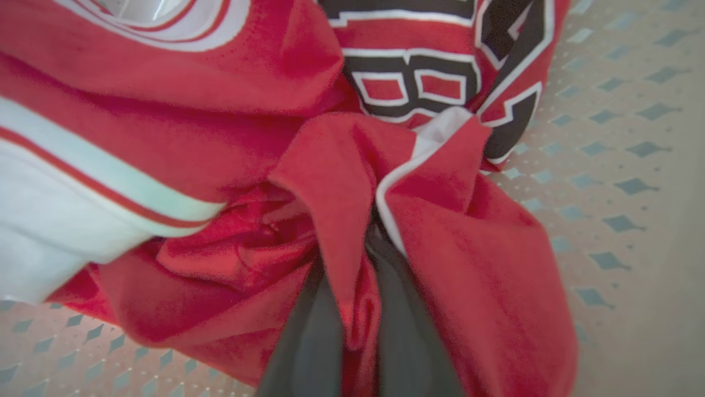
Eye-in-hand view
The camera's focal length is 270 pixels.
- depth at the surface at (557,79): 11.9 cm
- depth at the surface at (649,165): 8.4 cm
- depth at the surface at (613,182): 9.3 cm
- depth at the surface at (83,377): 10.4 cm
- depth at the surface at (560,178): 10.9 cm
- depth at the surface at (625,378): 7.2 cm
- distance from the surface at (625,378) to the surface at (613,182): 6.3 cm
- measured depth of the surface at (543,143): 12.0 cm
